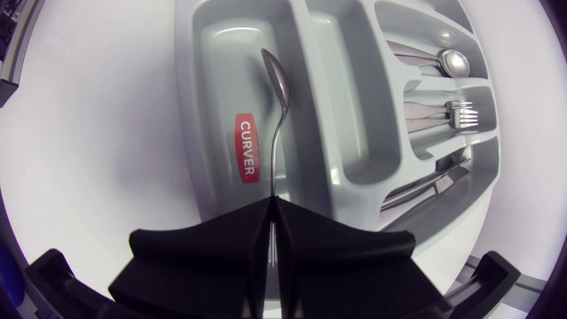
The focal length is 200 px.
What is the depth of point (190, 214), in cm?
12.2
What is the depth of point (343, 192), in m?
0.099
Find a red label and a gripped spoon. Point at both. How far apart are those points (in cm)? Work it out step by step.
Red label: pixel (246, 147), depth ≈ 12.6 cm
Gripped spoon: pixel (282, 87), depth ≈ 11.0 cm
Gap in the image plane ≈ 4.0 cm
Depth gap = 12.6 − 11.0 = 1.6 cm
Distance = √(gap in the image plane² + depth gap²) = √(4.0² + 1.6²) = 4.3 cm
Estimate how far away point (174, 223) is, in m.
0.119
